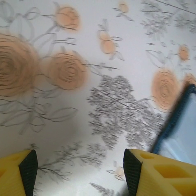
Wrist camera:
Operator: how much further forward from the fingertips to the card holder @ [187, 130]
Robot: The card holder @ [187, 130] is 6.9 centimeters ahead.
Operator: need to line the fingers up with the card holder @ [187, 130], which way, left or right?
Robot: Hmm, right.
